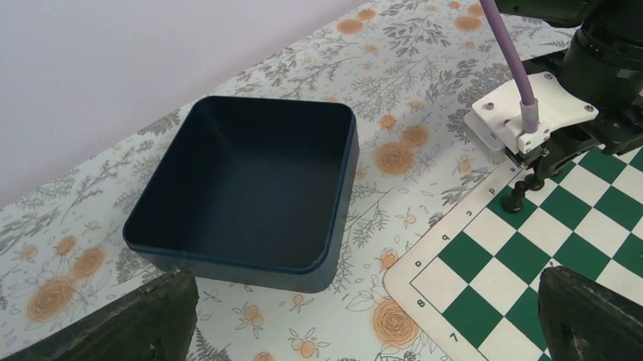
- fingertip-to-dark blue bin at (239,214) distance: 31.6 cm
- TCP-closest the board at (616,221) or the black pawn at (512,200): The black pawn
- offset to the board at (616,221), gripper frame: 24.3 cm to the right / 13.1 cm down / 22.1 cm forward
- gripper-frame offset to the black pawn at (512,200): 14.5 cm to the right / 11.6 cm down / 23.4 cm forward
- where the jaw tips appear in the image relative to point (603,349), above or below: Above
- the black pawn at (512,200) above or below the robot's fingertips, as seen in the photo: Above
